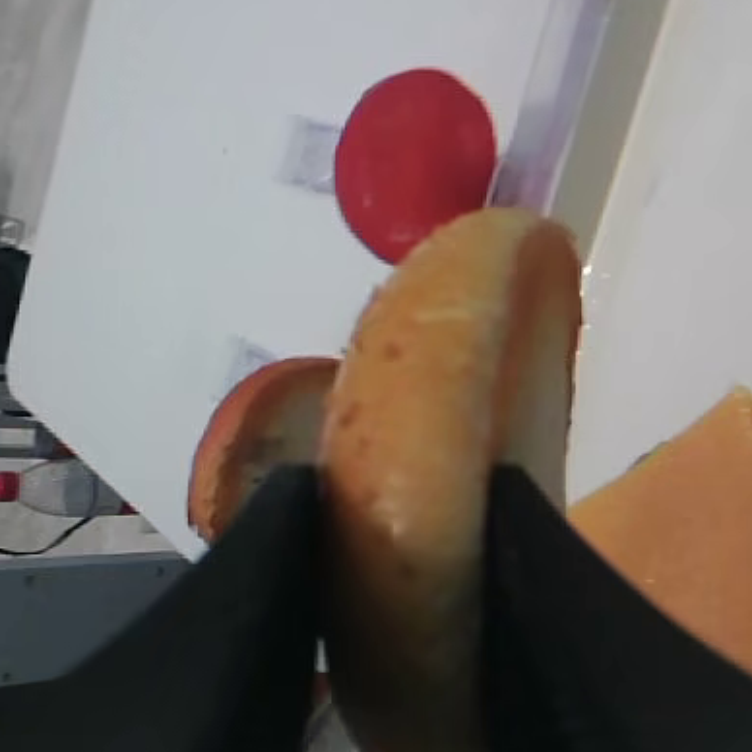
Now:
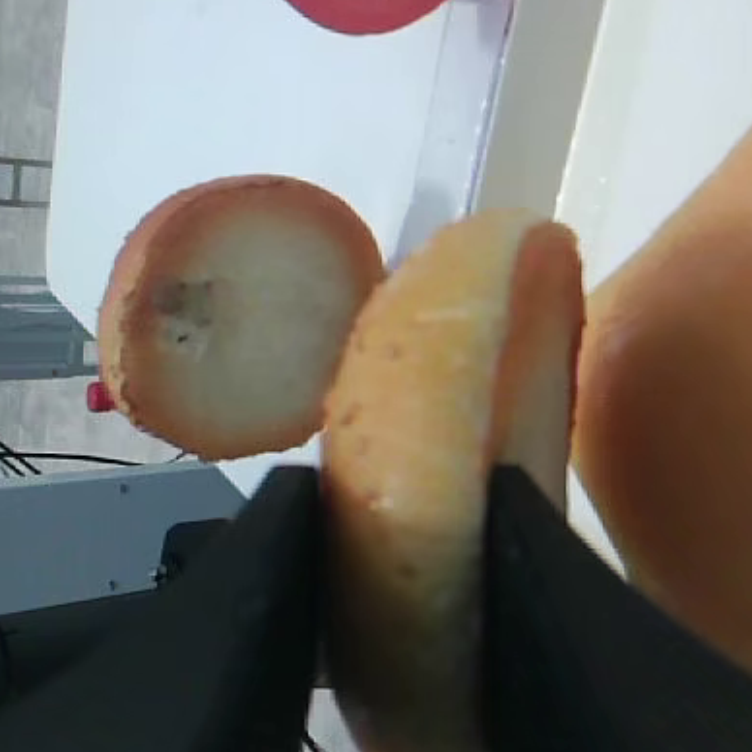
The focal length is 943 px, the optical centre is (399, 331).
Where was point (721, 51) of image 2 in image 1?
[667, 319]
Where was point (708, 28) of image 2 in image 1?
[658, 302]
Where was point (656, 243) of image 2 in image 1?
[647, 463]
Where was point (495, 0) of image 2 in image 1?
hidden
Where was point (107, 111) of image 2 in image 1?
[98, 245]
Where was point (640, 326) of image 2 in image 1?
[637, 516]
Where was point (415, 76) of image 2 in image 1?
hidden
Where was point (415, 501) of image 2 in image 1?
moved
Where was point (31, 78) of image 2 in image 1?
out of view
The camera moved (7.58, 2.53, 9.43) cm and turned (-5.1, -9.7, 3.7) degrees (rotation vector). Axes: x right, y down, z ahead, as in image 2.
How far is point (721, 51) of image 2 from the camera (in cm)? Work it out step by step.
In image 1: (667, 319)
Lens distortion: small
With the camera's turn undone = (667, 319) rotated by (5.1, 9.7, -3.7) degrees = (848, 207)
Parallax in y = 207 − 51 = 156 px
Pixels from centre = 207 − 331 = -124 px
Depth = (focal length × move down − pixels from centre × move ahead) ÷ parallax = (943 × 2.53 − (-124) × 9.43) ÷ 156 = (2385.79 − (-1169.32)) ÷ 156 = 3555.11 ÷ 156 = 22.8 cm
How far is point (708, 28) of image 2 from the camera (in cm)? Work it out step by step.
In image 1: (658, 302)
Lens distortion: small
With the camera's turn undone = (658, 302) rotated by (5.1, 9.7, -3.7) degrees = (837, 189)
Parallax in y = 189 − 28 = 161 px
Pixels from centre = 189 − 331 = -142 px
Depth = (focal length × move down − pixels from centre × move ahead) ÷ parallax = (943 × 2.53 − (-142) × 9.43) ÷ 161 = (2385.79 − (-1339.06)) ÷ 161 = 3724.85 ÷ 161 = 23.1 cm
